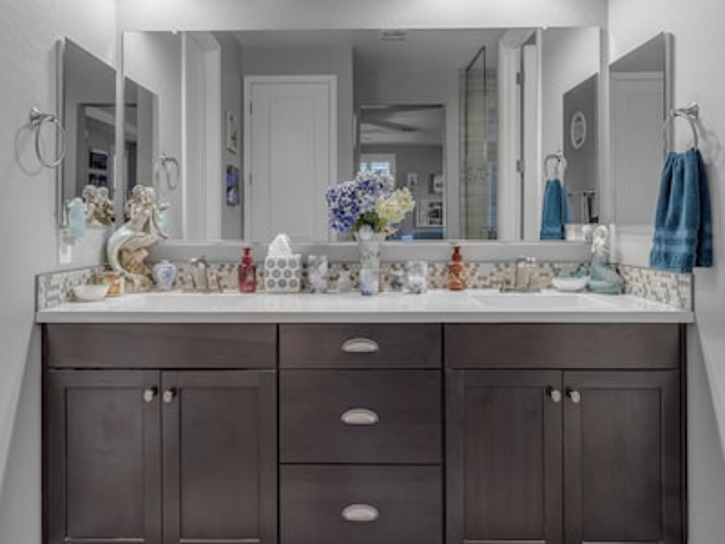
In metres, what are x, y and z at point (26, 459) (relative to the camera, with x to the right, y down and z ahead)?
(-1.02, 0.56, 1.86)

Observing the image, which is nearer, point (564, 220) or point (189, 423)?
point (189, 423)

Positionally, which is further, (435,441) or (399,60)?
(399,60)

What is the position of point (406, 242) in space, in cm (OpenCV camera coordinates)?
(18, -13, 253)

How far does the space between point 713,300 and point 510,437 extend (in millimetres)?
726

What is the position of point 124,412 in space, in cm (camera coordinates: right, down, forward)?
(-75, 44, 194)

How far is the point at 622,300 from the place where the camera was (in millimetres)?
2205

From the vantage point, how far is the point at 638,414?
1.95 metres

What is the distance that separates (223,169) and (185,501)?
1280mm

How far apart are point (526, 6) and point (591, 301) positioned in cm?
125

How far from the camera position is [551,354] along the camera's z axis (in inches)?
76.1

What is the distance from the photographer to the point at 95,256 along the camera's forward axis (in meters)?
2.33

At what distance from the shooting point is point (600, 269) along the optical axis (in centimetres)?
238

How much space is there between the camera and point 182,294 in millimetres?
2449

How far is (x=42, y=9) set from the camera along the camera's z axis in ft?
6.17

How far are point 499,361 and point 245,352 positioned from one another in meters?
0.80

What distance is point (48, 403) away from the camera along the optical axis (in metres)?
1.94

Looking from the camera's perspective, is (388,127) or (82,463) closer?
(82,463)

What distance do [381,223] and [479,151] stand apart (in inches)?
20.8

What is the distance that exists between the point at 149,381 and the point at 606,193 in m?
1.88

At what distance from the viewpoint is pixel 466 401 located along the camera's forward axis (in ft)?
6.36
